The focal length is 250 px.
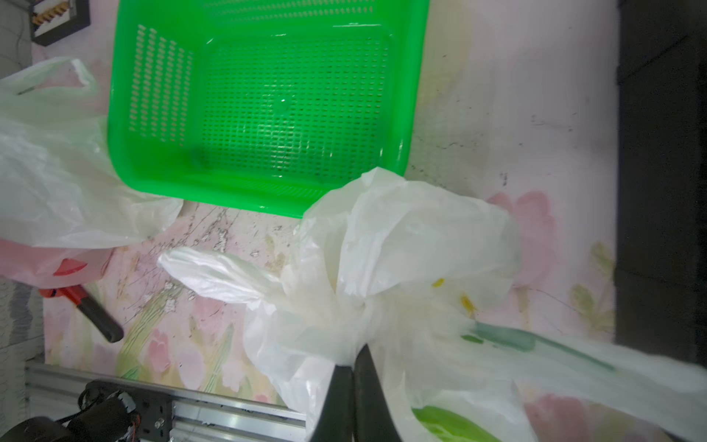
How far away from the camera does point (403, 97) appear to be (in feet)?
0.685

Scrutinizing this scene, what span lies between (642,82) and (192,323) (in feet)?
1.957

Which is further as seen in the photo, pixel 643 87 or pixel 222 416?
pixel 222 416

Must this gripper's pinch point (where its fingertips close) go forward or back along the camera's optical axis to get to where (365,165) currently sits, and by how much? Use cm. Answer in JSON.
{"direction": "forward", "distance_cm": 21.8}

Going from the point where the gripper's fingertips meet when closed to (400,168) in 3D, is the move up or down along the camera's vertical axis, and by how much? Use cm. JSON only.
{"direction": "up", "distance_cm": 8.8}

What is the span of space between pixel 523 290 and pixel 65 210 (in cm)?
51.1

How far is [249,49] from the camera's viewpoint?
1.190 ft

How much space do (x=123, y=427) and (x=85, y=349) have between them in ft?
0.576

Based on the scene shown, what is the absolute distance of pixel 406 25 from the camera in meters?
0.214

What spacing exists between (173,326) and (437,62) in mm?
533

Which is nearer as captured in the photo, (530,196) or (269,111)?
(530,196)

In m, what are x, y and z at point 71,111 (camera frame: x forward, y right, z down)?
(0.295, -0.333, -0.117)

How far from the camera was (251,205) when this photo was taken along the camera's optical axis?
251 mm

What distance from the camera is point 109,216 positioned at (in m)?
0.304

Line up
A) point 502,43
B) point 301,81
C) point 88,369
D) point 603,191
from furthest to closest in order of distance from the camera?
point 88,369
point 301,81
point 502,43
point 603,191

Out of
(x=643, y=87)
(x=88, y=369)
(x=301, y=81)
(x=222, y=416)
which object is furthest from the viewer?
(x=88, y=369)

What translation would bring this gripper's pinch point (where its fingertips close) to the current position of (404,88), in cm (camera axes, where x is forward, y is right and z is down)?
(11.4, 4.5, -15.1)

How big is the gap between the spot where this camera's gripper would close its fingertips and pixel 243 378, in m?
0.363

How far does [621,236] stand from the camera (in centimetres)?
23.5

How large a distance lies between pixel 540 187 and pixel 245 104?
391 mm

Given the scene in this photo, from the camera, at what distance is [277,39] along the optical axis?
1.146 ft

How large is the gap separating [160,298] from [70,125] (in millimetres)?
265

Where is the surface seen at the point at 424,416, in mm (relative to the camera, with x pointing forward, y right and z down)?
(137, 41, 104)

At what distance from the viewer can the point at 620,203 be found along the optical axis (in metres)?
0.237

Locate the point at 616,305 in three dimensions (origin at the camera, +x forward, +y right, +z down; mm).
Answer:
(241, 261, 82)

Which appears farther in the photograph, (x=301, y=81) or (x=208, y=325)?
(x=208, y=325)

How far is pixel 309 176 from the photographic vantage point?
1.101 ft
